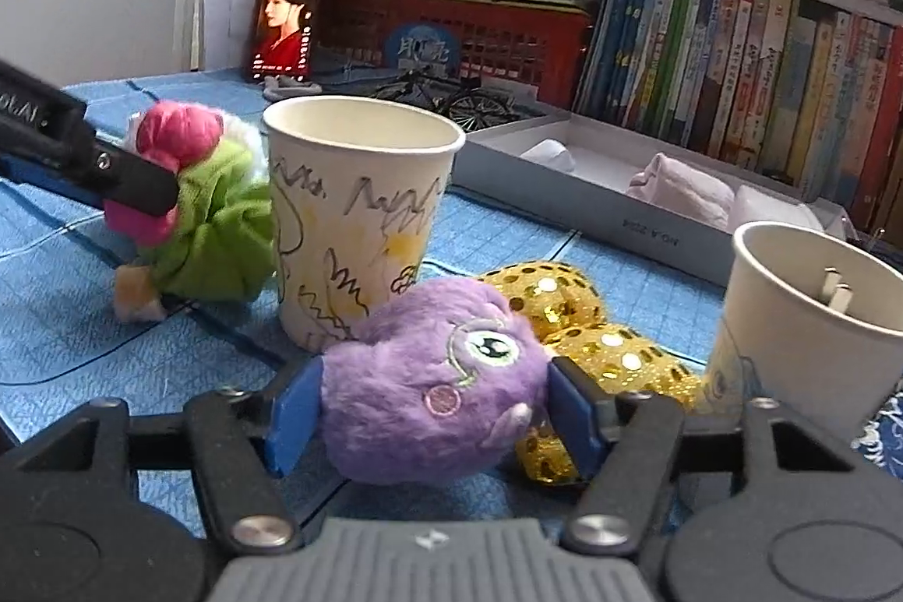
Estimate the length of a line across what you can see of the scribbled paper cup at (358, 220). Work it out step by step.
Physical span: about 5.9 cm
Edge pixels: (275, 227), (435, 214)
Span in the image = sqrt((435 - 275)^2 + (227 - 214)^2) = 161 px
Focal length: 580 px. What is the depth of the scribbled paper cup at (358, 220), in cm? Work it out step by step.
Depth = focal length * physical span / span in the image = 580 * 5.9 / 161 = 21.3 cm
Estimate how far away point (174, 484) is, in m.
0.15
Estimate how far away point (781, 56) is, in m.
0.53
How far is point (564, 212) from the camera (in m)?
0.38
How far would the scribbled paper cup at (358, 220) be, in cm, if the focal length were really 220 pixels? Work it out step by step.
Depth = focal length * physical span / span in the image = 220 * 5.9 / 161 = 8.1 cm
